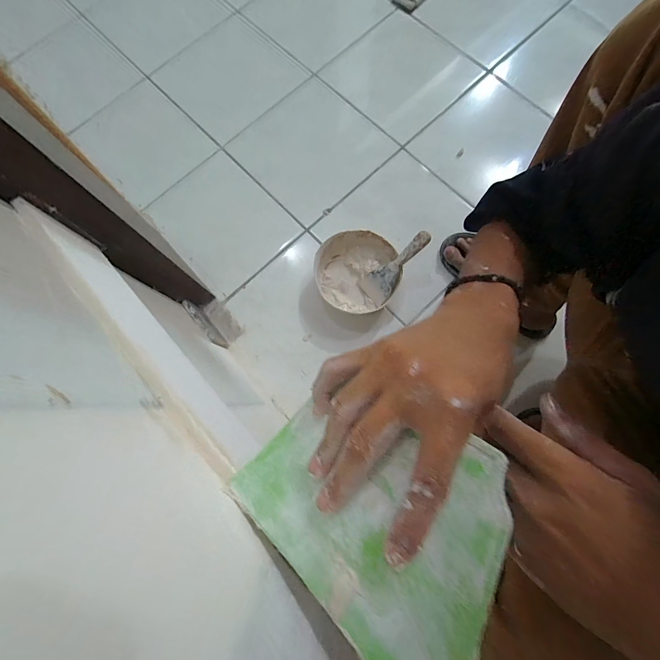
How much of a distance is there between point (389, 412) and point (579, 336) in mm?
409

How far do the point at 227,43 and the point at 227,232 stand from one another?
0.50 meters

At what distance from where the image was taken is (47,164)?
30.6 centimetres

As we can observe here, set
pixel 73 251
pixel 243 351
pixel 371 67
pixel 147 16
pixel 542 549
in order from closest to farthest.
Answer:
1. pixel 542 549
2. pixel 73 251
3. pixel 243 351
4. pixel 371 67
5. pixel 147 16

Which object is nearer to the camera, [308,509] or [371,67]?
[308,509]

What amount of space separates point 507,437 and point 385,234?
59.1 cm

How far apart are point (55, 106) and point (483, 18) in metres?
1.18

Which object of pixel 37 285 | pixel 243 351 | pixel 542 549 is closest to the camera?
pixel 542 549

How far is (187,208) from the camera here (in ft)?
2.44

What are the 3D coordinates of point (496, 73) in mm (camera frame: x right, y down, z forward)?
(407, -626, 808)

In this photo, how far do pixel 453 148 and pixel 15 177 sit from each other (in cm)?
78.3

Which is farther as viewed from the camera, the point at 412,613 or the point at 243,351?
the point at 243,351

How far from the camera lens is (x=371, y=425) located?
0.608 ft

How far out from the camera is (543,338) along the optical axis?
2.136 ft

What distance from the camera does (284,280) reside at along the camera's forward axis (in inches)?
27.56

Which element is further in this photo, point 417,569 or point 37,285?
point 37,285

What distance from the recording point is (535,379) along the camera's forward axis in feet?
2.08

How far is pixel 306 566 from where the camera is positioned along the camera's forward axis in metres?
0.20

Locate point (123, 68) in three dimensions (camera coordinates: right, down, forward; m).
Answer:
(-0.539, -0.683, 0.863)

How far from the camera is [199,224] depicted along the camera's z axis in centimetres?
74.0

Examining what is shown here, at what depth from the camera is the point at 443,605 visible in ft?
0.53

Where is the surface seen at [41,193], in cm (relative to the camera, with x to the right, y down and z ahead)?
(-27.9, -13.2, 31.9)

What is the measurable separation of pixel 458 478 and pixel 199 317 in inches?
21.62
